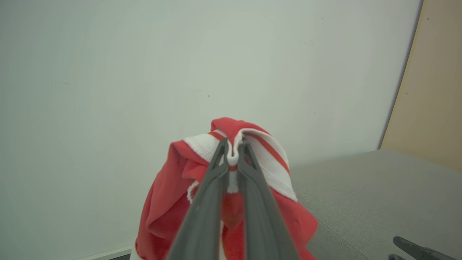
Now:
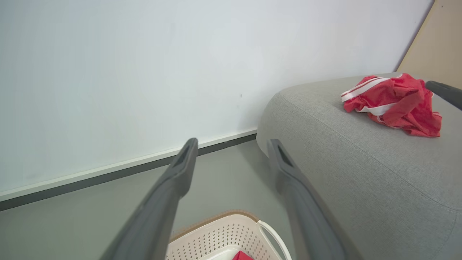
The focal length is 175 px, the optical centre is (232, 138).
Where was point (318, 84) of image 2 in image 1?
[306, 172]
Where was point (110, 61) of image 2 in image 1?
[128, 154]
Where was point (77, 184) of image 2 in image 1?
out of view
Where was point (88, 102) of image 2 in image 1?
[100, 187]
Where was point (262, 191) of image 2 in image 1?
out of view
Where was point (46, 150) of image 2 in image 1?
[48, 229]
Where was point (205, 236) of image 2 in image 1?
out of view
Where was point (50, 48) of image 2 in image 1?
[82, 144]
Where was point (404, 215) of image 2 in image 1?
out of view
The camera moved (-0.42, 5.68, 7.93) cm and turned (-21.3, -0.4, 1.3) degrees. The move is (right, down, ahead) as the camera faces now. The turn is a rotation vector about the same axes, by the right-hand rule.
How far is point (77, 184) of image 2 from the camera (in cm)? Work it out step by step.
Same point in image 1: out of view, so can't triangulate
Depth by eye ≈ 54.8 cm
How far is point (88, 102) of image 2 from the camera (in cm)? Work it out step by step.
Same point in image 1: (100, 187)
Lens distortion: too large to triangulate
Depth by eye ≈ 44.2 cm
